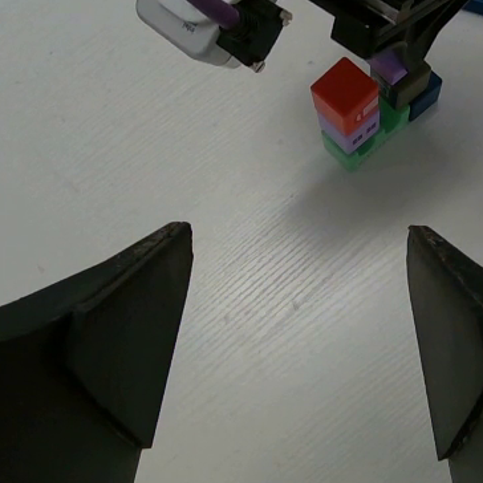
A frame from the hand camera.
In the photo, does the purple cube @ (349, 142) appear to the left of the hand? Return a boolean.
False
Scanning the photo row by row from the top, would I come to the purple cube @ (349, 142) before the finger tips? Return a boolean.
True
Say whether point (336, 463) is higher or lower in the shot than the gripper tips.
Lower
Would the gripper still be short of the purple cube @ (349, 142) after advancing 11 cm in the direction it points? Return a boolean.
True
